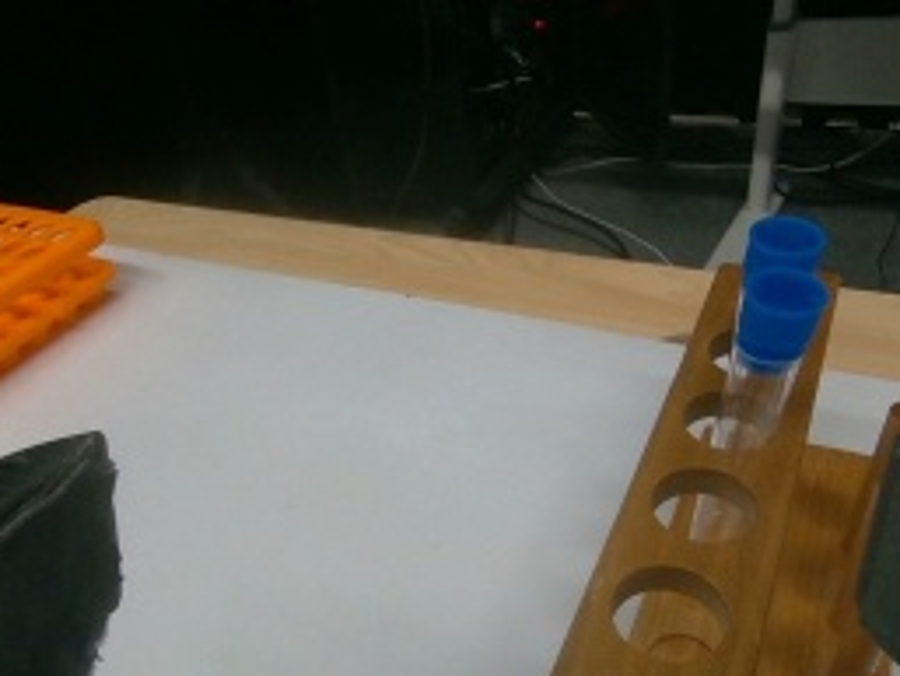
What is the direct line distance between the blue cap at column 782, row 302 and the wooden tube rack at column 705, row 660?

~7.6cm

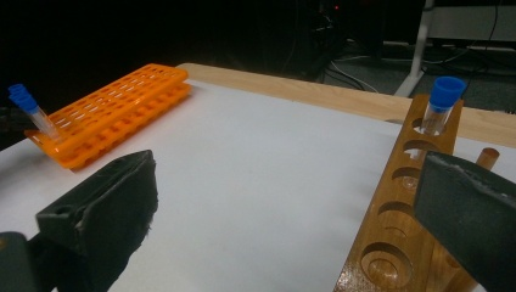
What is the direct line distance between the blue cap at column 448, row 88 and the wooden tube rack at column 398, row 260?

~10.9cm

